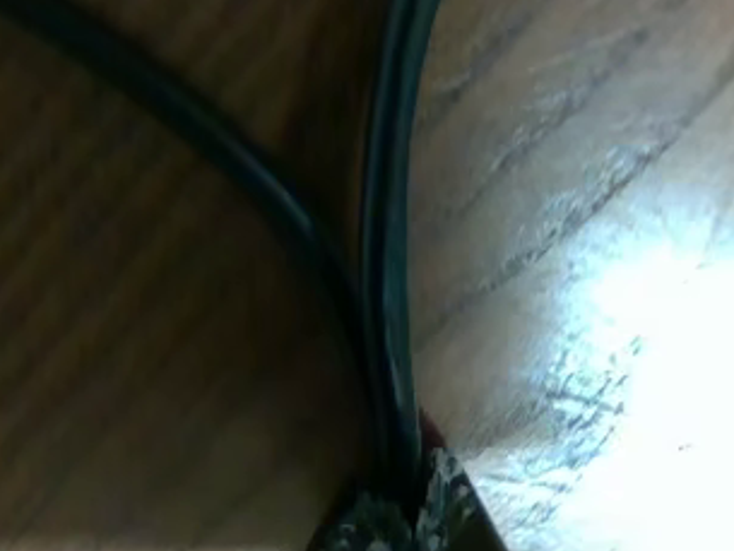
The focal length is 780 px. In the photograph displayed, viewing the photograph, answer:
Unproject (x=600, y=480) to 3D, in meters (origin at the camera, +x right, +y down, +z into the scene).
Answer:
(0.029, 0.025, 0.096)

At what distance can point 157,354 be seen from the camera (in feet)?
0.29

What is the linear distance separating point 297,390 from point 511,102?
40mm

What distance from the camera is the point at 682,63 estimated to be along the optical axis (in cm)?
7.8

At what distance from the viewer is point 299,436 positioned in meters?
0.09

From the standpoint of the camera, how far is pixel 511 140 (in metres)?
0.08

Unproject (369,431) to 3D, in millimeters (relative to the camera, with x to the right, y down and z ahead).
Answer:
(0, 18, 91)

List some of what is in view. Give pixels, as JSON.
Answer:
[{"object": "black cable", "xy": [398, 147]}]

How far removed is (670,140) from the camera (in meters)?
0.08

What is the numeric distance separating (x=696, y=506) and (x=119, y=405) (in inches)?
2.82

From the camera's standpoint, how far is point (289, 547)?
0.10 meters

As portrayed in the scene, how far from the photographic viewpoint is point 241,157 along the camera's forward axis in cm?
8.0

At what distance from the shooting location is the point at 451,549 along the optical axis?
73 mm

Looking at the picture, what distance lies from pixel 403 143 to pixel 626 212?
2.6 cm

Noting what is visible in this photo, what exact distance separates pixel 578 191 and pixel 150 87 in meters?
0.04
